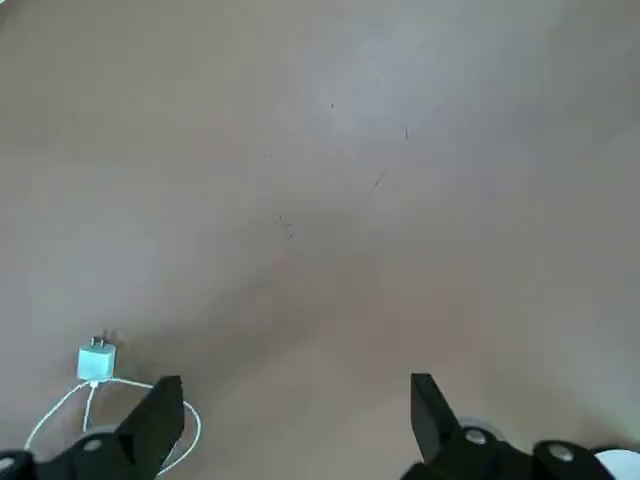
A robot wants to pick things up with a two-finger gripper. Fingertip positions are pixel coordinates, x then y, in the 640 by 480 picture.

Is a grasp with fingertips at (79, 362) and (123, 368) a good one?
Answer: Yes

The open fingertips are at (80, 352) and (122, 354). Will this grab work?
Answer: Yes

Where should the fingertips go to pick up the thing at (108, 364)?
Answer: [[73, 348], [130, 367]]

